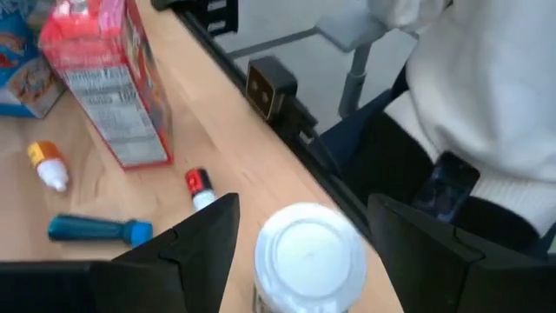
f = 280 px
[request] How much more must the gripper move forward for its fingers to be level with the red box at (x=109, y=83) (cm)?
[reply] 7.4 centimetres
[request] If the hand keeps moving straight where it points, how far until the fingertips are level with the blue tube at (x=98, y=229) (cm)?
[reply] 6.9 centimetres
[request] left/right + up/down from the gripper's centerline to the red box at (x=109, y=83)
Report lengths in cm.
[reply] left 11.2 centimetres, then up 4.1 centimetres
[request] What is the up/down distance the TCP must travel in the tool frame to align with the blue tube at (x=98, y=229) (cm)?
[reply] down 5.8 centimetres
[request] What's the gripper-frame vertical offset between the gripper's line and the white-lidded jar at (x=310, y=257) (cm)?
[reply] down 1.8 centimetres
[request] After a 17 centimetres push forward along its pointing axis, is the end effector still shy of the red-capped tube at (x=201, y=184)?
[reply] nope
[request] Please check if the fingers are aligned to the red-capped tube at (x=201, y=184) within 3 centimetres.
[reply] nope
